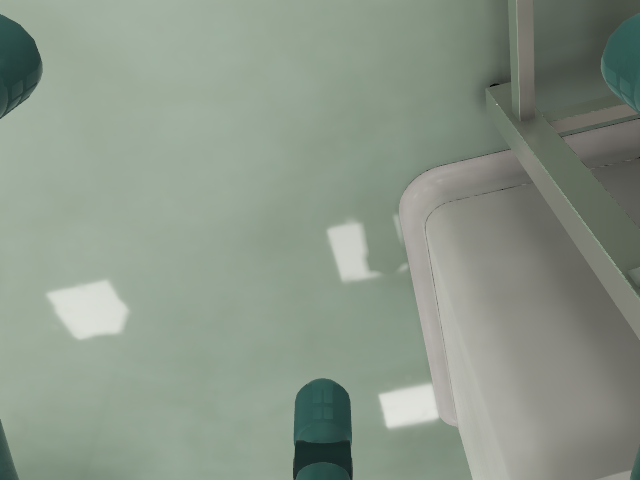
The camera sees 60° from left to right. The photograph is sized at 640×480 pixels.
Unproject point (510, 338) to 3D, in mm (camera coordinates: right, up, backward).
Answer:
(294, -152, -855)

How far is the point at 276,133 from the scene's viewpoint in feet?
3.70

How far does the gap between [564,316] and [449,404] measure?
0.90 metres

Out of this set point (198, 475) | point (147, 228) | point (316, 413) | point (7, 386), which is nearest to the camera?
point (316, 413)

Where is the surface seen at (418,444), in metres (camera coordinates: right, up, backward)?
(0.327, -0.680, -1.839)

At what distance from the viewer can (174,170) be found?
3.832 ft

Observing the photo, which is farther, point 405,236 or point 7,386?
point 7,386

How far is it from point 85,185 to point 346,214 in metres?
0.57

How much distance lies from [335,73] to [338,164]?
0.652 ft

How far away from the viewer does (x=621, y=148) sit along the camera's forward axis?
1149 millimetres

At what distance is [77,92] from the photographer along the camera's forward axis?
1.06 meters

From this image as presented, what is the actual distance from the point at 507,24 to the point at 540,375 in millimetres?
632

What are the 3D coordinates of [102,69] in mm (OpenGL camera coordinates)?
(-405, 318, -1031)

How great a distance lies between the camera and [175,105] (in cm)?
108.1

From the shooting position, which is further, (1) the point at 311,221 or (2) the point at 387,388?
(2) the point at 387,388

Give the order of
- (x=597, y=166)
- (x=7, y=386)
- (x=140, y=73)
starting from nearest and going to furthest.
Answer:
1. (x=140, y=73)
2. (x=597, y=166)
3. (x=7, y=386)

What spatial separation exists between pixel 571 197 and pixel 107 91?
0.84 m

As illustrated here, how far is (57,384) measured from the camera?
1568 mm

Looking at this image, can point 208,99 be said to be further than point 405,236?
No

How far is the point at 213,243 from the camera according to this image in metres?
1.29

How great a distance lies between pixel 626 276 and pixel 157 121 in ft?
2.84

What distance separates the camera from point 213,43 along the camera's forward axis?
1.01 metres

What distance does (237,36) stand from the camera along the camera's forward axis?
3.302 feet
